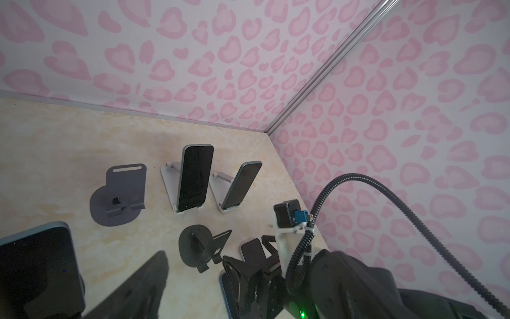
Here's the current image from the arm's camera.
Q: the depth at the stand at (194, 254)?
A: 38.5 cm
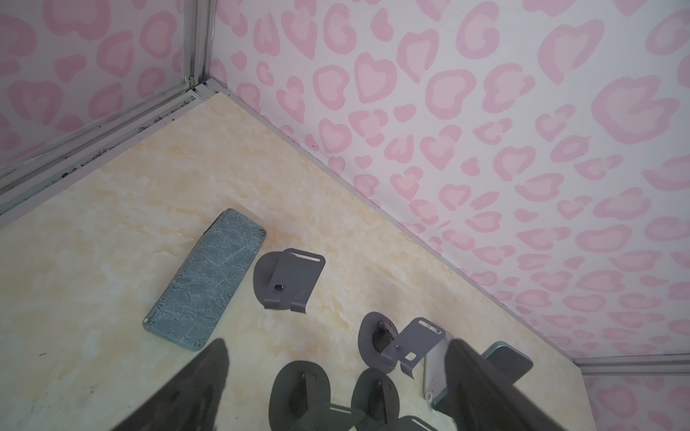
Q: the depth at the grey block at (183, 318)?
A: 26.3 cm
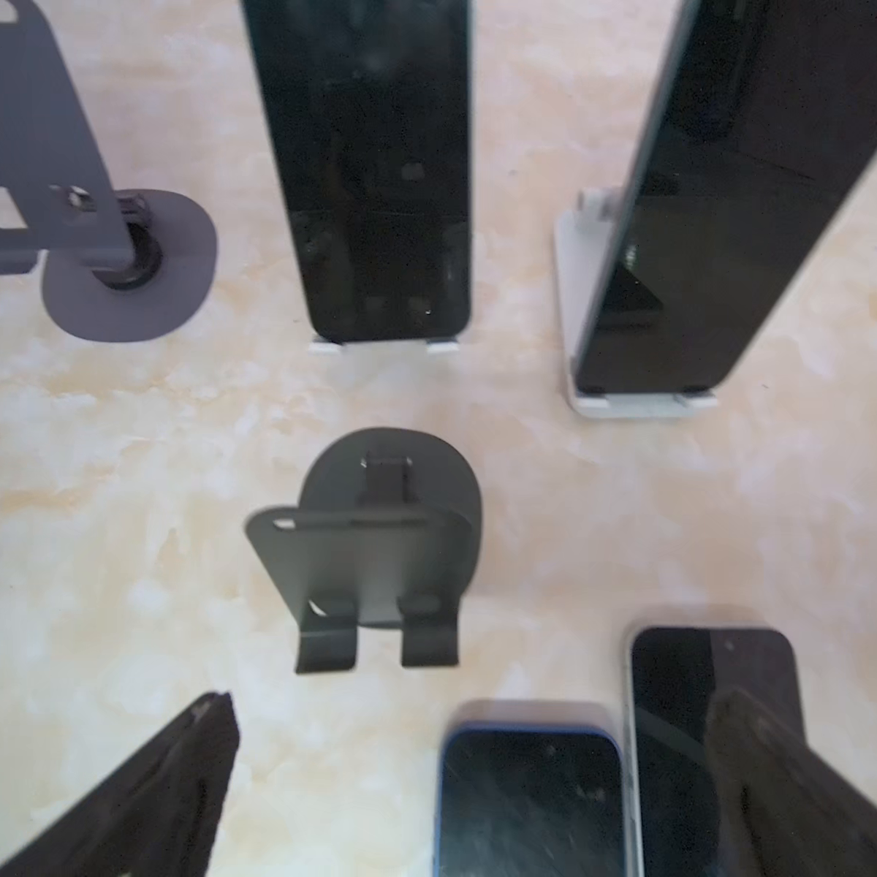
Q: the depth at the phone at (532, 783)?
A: 18.7 cm
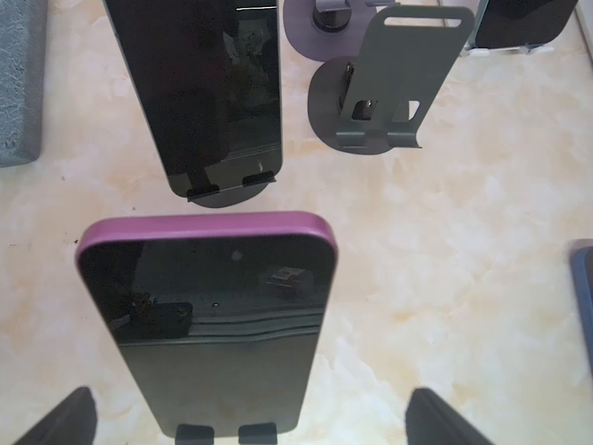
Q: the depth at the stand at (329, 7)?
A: 23.6 cm
